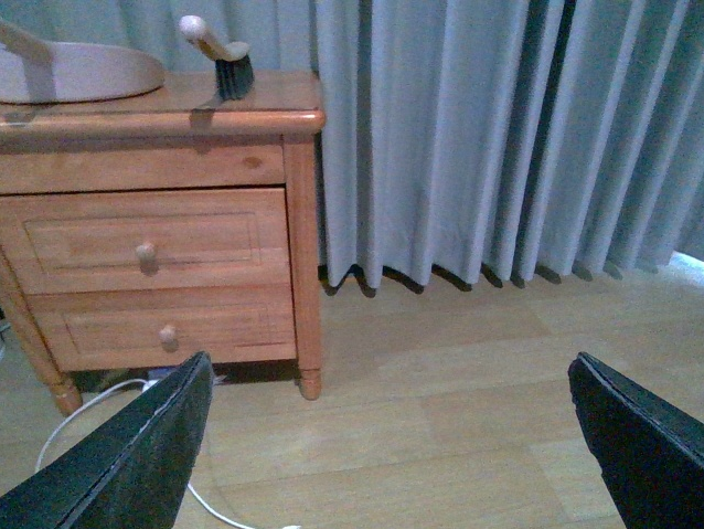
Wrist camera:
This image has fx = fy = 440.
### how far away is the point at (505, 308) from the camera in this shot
about 1.050 m

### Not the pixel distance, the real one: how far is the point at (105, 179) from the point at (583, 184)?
about 0.856 m

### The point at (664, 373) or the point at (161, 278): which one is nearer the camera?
the point at (161, 278)

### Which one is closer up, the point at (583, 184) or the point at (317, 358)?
the point at (317, 358)

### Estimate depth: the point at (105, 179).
about 0.540 m

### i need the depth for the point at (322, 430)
about 0.748 m

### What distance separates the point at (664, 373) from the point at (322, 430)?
about 0.702 m

